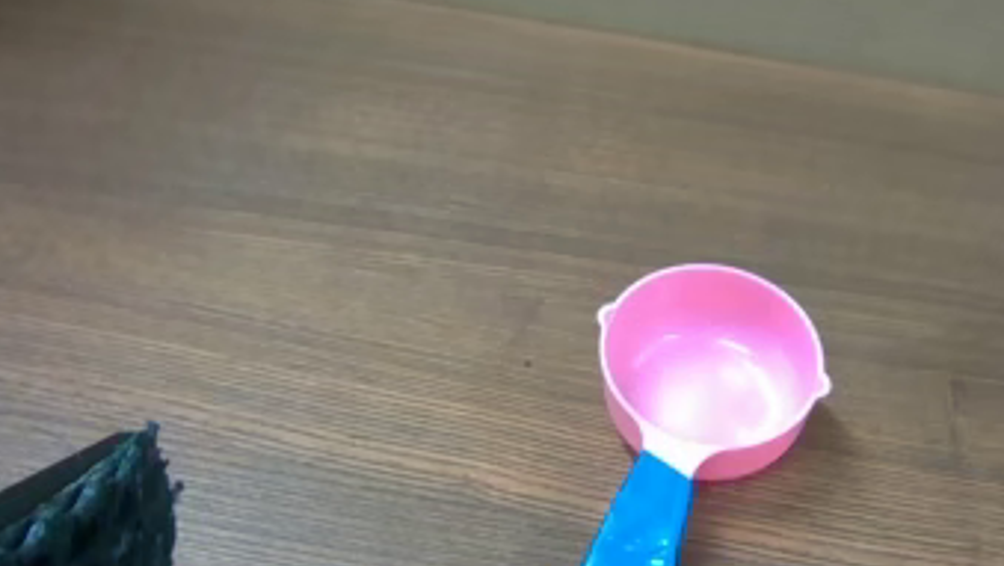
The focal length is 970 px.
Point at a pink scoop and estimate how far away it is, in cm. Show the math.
Position in the image: (715, 380)
Endpoints: (605, 389), (821, 353)
Span in the image = sqrt((821 - 605)^2 + (389 - 353)^2) = 219 px
Physical span: about 7.7 cm
Depth = focal length * physical span / span in the image = 970 * 7.7 / 219 = 34.1 cm
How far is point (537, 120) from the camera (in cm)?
51.1
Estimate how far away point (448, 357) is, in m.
0.351
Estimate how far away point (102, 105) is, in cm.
47.6
